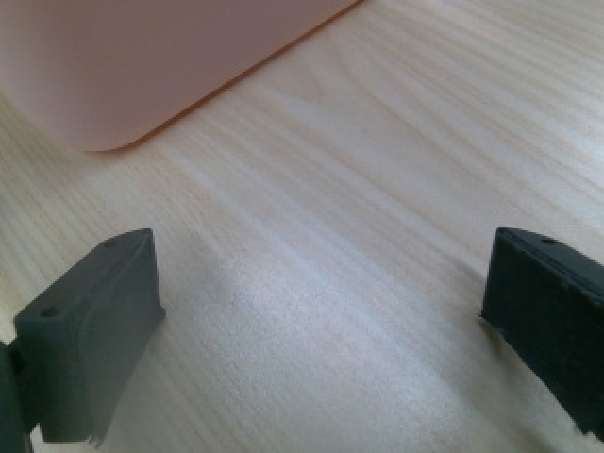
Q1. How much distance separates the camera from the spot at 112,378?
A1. 0.069 m

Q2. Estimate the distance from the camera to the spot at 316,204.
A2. 0.117 m

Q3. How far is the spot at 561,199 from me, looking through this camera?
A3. 0.121 m

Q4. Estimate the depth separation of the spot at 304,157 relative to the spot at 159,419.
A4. 0.035 m

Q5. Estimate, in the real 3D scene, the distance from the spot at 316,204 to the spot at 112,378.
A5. 0.068 m

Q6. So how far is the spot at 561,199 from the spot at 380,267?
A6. 0.059 m

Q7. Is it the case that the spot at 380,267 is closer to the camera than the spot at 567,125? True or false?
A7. True

